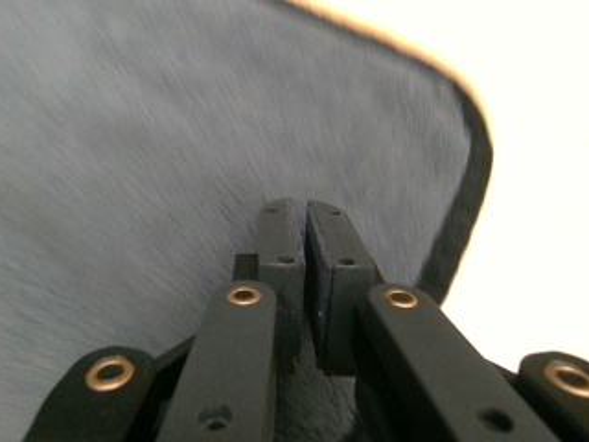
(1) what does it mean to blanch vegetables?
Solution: boil them briefly, then chill in ice water
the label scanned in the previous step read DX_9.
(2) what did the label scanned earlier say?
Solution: the label read DX_9.
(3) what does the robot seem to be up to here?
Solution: it looks like it's handling or about to grab a piece of soft fabric, though the exact goal isn't clear.
(4) How long would a straight line from the cloth at pixel (107, 139) to the point at (289, 159) be in cm?
Solution: 6.2
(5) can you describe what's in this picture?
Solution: a black two-fingered gripper with brass-coloured rings at its joints reaches in from the bottom of the frame. beyond it is a soft, fuzzy grey-blue piece of fabric with a dark border and a rounded corner. a very bright, pale surface fills the right side.
(6) The point at (39, 304) is how far from the point at (473, 382) in cm?
Solution: 9.8
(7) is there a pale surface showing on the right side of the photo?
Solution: yes, there's a bright, pale area on the right.
